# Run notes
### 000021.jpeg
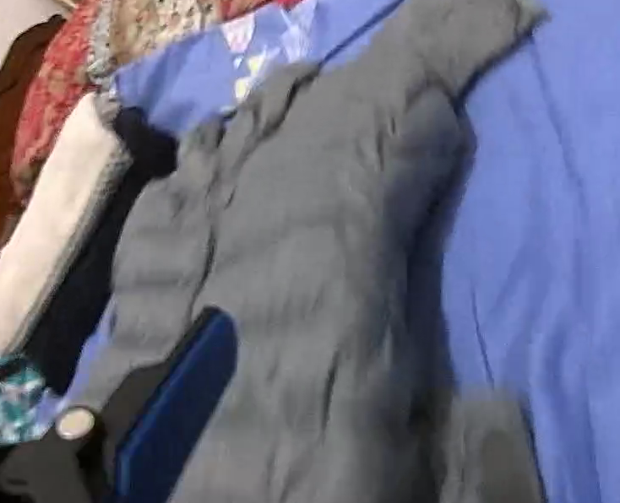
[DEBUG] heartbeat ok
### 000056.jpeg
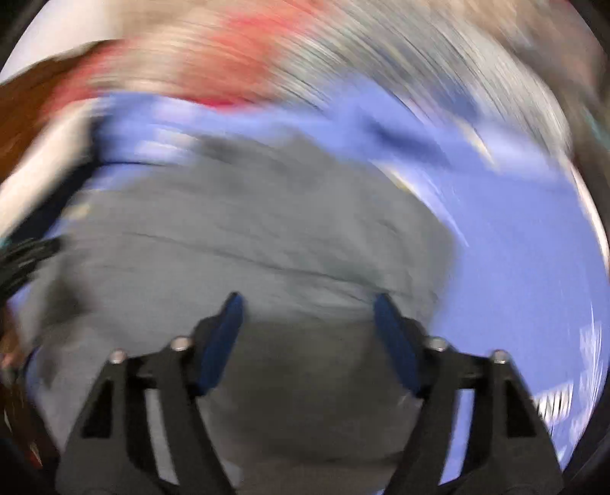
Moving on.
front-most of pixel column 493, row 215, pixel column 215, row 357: pixel column 215, row 357
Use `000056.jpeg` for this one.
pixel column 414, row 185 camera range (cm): 24.2
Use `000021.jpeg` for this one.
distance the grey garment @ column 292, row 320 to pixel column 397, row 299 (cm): 5.3
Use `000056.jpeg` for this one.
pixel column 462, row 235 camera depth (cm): 20.6
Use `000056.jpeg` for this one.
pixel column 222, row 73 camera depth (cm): 35.1
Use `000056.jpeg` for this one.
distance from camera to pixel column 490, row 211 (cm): 21.9
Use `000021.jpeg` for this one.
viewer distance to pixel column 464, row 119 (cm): 31.4
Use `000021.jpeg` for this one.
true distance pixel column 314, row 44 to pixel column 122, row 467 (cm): 56.4
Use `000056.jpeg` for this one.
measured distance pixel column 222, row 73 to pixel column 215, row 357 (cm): 48.2
